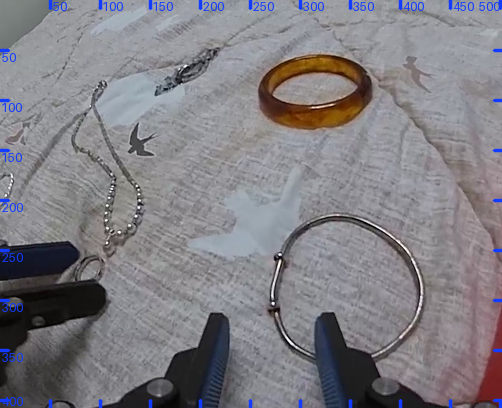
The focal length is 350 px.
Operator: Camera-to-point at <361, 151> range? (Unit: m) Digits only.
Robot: 0.178
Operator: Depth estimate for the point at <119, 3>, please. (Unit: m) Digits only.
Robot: 0.514
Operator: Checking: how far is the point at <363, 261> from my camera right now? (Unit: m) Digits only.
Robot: 0.143
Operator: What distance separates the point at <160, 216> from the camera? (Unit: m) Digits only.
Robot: 0.181
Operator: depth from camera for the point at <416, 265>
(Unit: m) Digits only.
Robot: 0.136
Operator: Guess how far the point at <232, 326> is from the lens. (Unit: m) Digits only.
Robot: 0.138
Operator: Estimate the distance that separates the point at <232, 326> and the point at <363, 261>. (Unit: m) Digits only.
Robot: 0.064
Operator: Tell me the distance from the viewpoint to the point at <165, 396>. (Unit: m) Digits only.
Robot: 0.071
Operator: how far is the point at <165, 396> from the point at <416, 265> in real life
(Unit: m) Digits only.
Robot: 0.115
